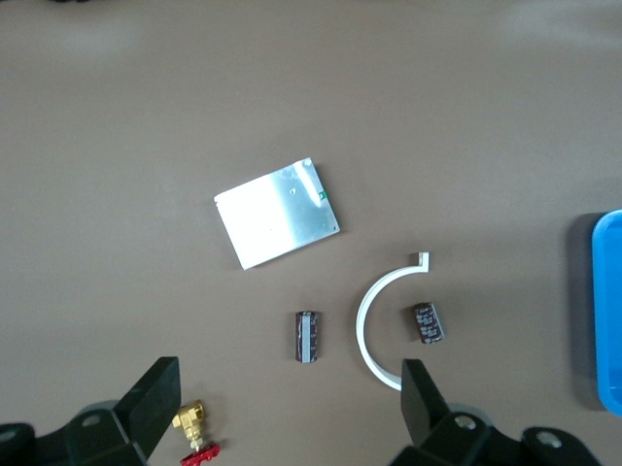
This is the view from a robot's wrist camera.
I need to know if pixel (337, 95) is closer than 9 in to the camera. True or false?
False
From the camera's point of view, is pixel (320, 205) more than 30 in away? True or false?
False
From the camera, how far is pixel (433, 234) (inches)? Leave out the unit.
19.8
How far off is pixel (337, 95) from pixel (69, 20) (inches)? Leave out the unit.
14.8
